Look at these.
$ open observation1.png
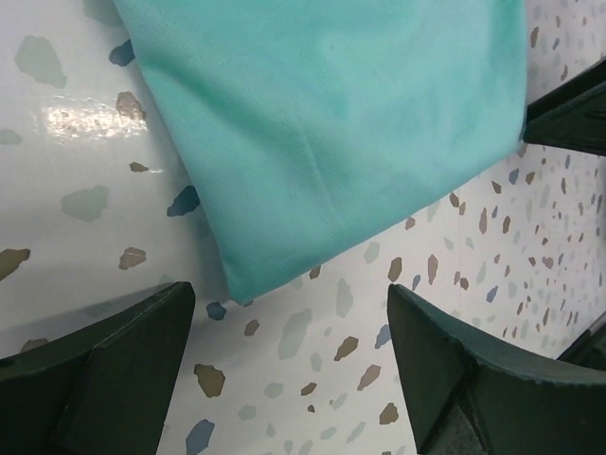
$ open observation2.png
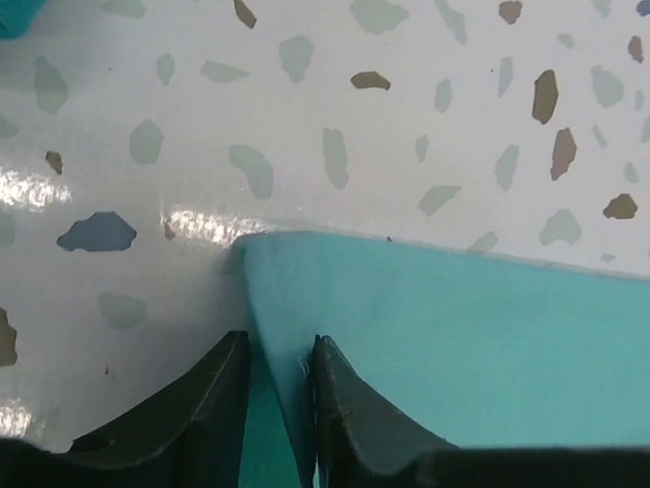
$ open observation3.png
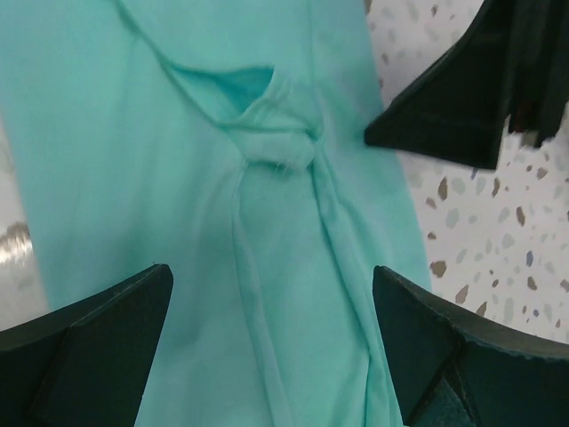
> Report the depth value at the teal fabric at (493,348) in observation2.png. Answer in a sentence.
The teal fabric at (493,348) in observation2.png sits about 18.5 cm away.
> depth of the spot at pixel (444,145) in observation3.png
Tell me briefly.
About 19.8 cm from the camera.
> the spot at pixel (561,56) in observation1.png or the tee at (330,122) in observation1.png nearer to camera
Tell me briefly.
Closer: the tee at (330,122) in observation1.png
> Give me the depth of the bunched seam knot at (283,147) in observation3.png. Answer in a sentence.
Its depth is about 23.2 cm.
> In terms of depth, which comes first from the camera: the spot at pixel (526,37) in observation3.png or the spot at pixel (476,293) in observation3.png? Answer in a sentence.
That would be the spot at pixel (526,37) in observation3.png.
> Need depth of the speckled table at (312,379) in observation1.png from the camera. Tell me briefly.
Maybe 19.9 cm.
